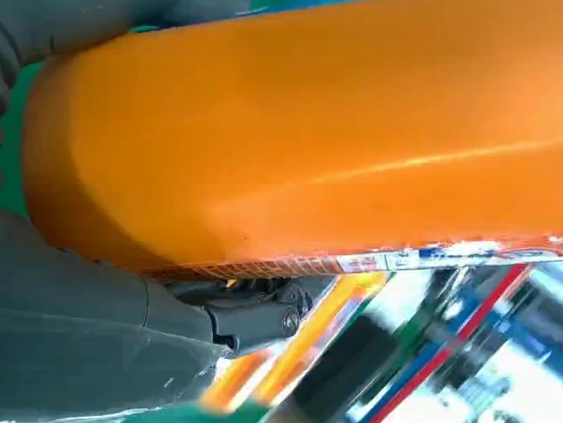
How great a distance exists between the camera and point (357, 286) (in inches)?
19.14

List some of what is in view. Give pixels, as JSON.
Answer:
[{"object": "lifted bottle", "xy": [351, 123]}]

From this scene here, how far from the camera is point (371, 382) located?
76.7cm

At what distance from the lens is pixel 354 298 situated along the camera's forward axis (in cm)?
49.4

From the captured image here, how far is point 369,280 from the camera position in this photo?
492 mm

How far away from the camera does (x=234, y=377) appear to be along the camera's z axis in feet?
1.268

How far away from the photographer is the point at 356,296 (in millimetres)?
495
